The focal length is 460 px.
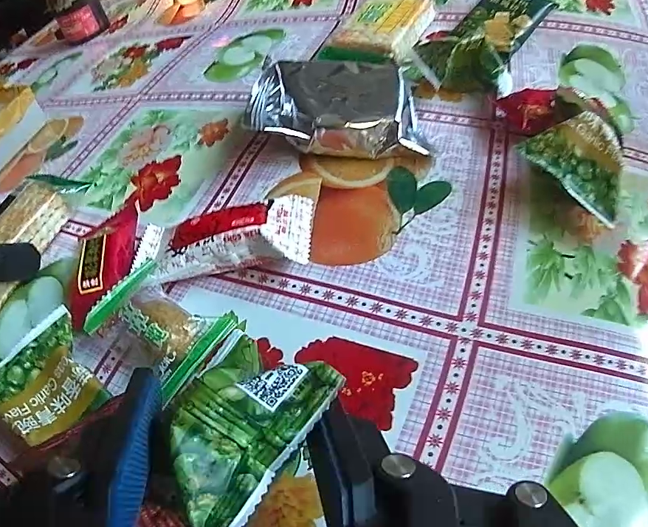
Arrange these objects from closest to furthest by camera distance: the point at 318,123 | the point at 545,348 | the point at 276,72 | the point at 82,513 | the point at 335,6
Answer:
the point at 82,513
the point at 545,348
the point at 318,123
the point at 276,72
the point at 335,6

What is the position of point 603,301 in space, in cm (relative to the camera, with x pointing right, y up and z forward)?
(10.7, -1.4, 14.9)

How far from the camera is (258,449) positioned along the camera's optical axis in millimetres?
91

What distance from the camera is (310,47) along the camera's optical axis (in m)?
0.297

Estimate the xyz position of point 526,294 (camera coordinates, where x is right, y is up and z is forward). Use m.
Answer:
(0.076, -0.011, 0.157)

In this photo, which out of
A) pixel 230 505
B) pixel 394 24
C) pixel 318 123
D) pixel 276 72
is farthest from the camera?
pixel 394 24

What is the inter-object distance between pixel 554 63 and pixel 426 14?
0.301ft

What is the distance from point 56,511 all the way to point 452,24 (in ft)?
1.099

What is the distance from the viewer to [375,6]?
27.9 cm

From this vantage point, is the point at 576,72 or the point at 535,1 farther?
the point at 535,1

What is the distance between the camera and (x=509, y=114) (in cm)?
20.9

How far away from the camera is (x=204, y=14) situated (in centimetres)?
38.5

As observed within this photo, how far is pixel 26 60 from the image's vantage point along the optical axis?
17.36 inches

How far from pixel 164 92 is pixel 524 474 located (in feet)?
1.009

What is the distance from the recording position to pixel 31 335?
5.84 inches

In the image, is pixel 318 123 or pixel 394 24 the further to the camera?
pixel 394 24

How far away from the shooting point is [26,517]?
0.175 ft

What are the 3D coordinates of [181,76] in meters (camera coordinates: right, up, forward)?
(-0.100, 0.138, 0.303)

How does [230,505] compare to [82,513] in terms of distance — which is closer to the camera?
[82,513]

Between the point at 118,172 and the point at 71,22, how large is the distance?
31.5cm

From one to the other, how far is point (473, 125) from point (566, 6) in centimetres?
16.1

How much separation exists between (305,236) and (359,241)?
0.023 meters

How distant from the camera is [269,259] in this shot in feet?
0.587
